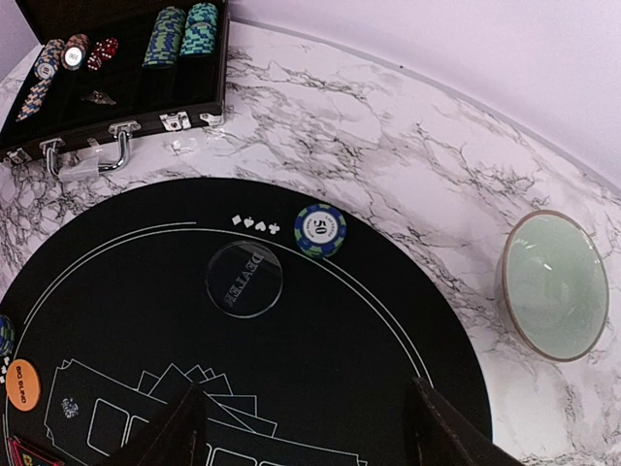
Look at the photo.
The gripper-frame move from the fingertips to the marble is 33mm right, 40mm up and 273mm forward.
The gripper-frame move from the fingertips to the black case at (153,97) is 153mm left, 78mm up and 273mm forward.
The gripper-frame move from the fingertips to the orange disc is 249mm left, 128mm down and 71mm forward.
With respect to the fingers, the poker chip at (320,223) is located on the right.
